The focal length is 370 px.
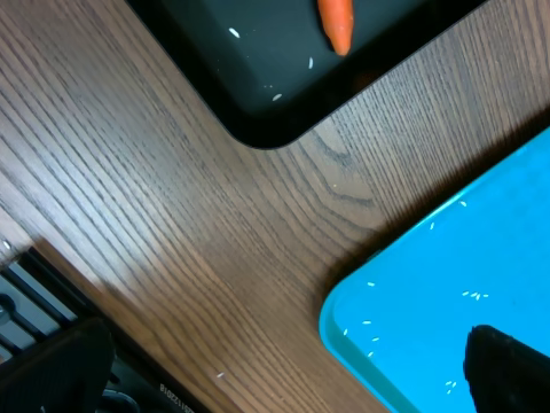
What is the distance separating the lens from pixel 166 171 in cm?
23.3

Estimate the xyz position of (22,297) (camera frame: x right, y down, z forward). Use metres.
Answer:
(-0.157, 0.057, 0.235)

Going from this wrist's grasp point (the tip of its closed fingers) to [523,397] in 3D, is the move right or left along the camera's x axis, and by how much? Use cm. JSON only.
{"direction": "right", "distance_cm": 4.7}

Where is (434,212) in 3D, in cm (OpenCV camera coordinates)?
(11.0, 0.4, 25.2)

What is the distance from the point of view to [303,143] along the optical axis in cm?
23.5

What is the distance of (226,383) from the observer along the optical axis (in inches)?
12.16

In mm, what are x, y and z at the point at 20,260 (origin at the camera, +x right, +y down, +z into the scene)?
(-155, 33, 230)

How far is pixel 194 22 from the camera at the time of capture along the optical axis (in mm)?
198

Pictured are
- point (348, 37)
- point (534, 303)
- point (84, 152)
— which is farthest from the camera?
point (534, 303)

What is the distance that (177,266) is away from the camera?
0.854ft

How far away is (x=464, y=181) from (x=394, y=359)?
0.161m

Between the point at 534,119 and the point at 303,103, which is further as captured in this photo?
the point at 534,119

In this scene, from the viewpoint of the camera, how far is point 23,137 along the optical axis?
217 mm

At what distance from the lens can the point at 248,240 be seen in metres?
0.258

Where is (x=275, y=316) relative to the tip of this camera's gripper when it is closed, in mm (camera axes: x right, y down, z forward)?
(-2, 50, 191)

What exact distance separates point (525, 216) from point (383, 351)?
0.506 feet

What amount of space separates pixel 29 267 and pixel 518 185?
33.1cm

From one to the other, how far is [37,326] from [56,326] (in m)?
0.013

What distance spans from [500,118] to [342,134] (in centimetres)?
10.9

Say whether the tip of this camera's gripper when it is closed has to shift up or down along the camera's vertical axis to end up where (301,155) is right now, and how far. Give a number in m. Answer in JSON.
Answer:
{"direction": "up", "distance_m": 0.066}

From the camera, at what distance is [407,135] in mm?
240

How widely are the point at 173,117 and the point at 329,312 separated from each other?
0.175 metres

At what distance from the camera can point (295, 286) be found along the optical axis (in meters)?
0.277

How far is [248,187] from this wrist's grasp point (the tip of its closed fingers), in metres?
0.156

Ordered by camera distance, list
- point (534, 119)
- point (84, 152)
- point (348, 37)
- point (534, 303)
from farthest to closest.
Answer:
point (534, 303) > point (534, 119) > point (84, 152) > point (348, 37)

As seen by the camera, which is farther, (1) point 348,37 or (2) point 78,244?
(2) point 78,244
